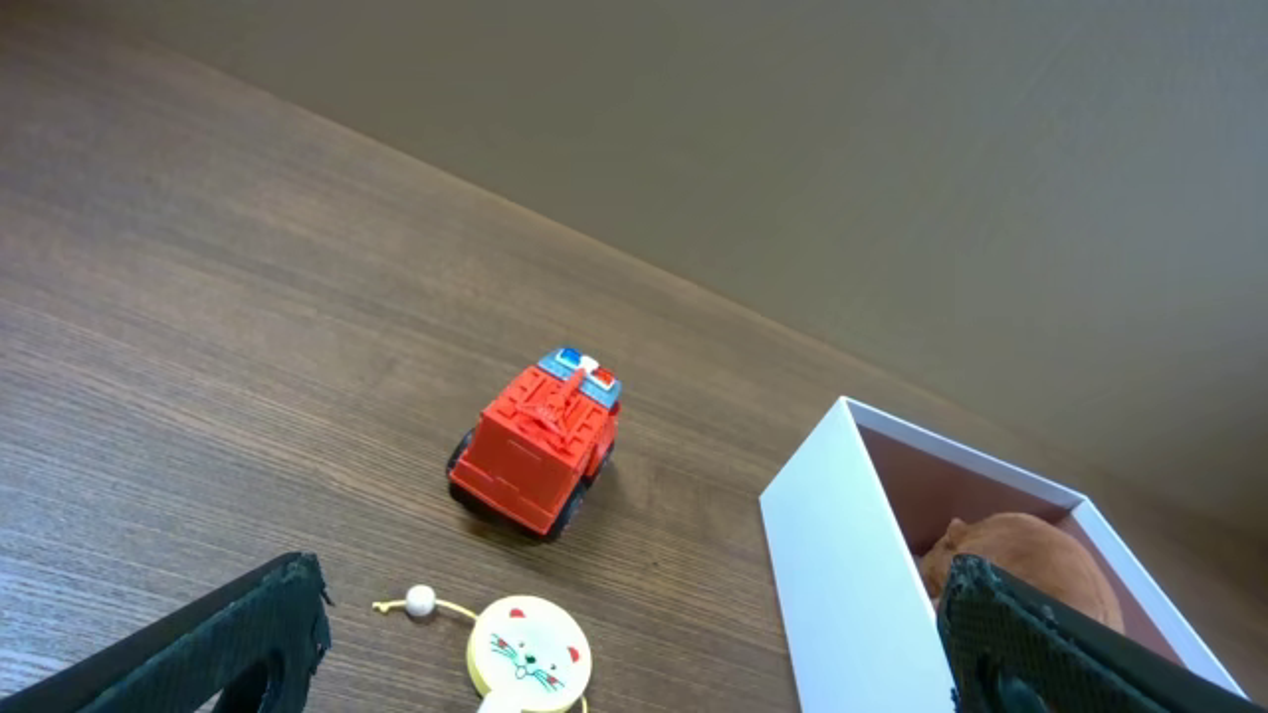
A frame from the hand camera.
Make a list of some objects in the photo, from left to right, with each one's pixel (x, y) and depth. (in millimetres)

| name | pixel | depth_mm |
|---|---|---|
| red toy truck | [531, 458] | 271 |
| white box | [868, 488] | 305 |
| brown plush toy | [1049, 559] | 338 |

